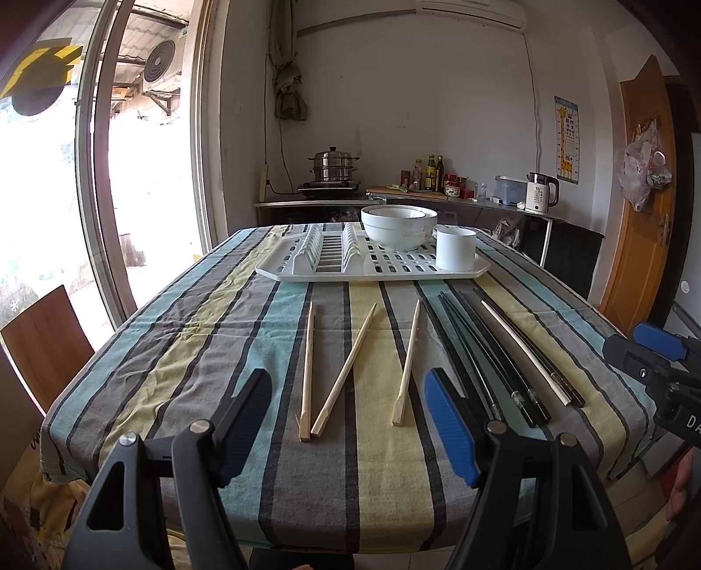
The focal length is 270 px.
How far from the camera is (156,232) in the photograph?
203.4 centimetres

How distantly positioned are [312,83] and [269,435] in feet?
6.817

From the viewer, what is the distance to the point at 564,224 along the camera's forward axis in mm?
1364

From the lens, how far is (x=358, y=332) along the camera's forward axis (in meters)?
0.286

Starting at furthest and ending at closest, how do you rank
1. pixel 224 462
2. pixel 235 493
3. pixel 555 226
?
pixel 555 226
pixel 235 493
pixel 224 462

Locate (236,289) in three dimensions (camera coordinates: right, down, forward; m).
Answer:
(-0.164, -0.018, 0.383)

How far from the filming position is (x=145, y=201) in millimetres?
2028

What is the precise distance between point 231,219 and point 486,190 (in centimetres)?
161.9

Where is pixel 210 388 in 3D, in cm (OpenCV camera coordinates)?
(-11.8, 7.6, 20.4)

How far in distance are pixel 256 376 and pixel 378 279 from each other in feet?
0.983

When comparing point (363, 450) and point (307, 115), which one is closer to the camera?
point (363, 450)

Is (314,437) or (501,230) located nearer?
(314,437)

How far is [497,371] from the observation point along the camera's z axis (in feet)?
0.718

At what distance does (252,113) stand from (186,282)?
52.07 inches

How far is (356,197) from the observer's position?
4.637ft

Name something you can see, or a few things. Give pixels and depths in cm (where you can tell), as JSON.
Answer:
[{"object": "wooden door", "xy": [640, 211]}, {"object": "white cup", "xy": [456, 248], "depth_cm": 39.3}, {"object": "white dish rack", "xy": [373, 265], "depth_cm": 44.6}, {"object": "wooden chair", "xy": [44, 347]}]

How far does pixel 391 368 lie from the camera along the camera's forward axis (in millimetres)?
235

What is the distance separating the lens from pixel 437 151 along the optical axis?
1537mm
